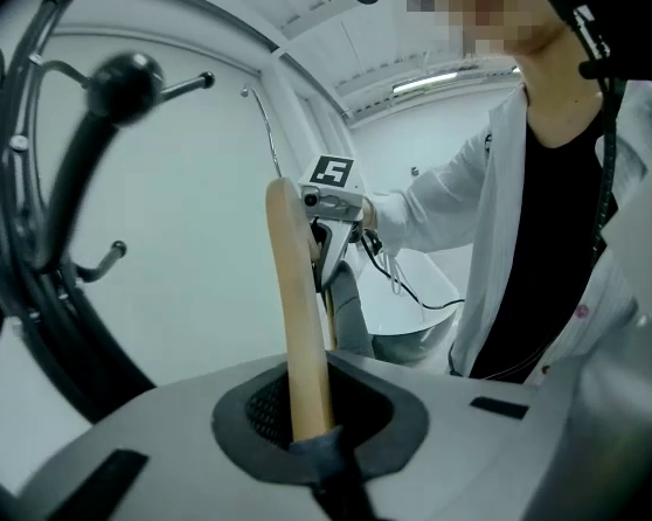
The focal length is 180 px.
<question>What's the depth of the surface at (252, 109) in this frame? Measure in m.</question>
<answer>1.010m.</answer>
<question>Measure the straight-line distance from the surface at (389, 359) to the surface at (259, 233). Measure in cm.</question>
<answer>105.0cm.</answer>
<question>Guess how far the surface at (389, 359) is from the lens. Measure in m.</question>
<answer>0.941m.</answer>
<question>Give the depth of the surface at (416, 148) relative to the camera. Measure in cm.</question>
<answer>402.4cm.</answer>
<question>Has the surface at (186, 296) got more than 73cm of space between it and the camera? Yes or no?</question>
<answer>No.</answer>
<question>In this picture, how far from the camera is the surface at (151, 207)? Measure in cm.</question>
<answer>43.4cm.</answer>
